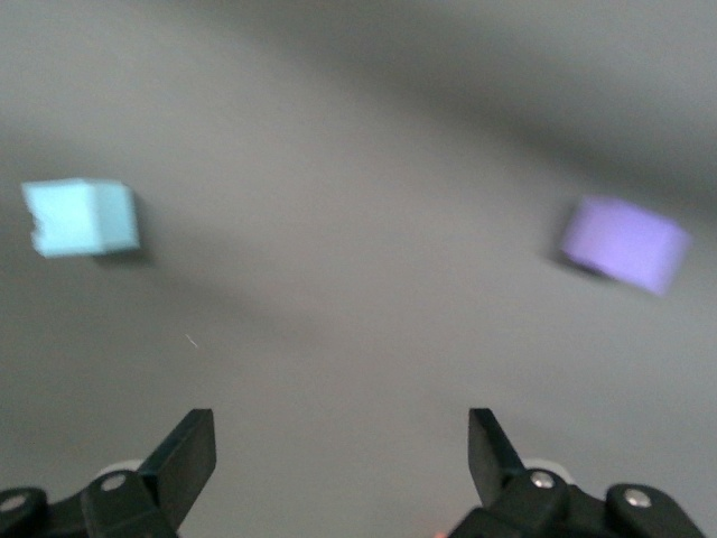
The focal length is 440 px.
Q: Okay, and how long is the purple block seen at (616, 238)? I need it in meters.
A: roughly 0.123 m
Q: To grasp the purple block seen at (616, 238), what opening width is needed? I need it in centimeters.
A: roughly 6.4 cm
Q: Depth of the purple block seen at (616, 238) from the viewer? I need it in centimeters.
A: roughly 37.7 cm
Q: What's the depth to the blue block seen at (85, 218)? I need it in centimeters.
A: roughly 39.0 cm
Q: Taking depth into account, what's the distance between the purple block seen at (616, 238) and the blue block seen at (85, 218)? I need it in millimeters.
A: roughly 474 mm
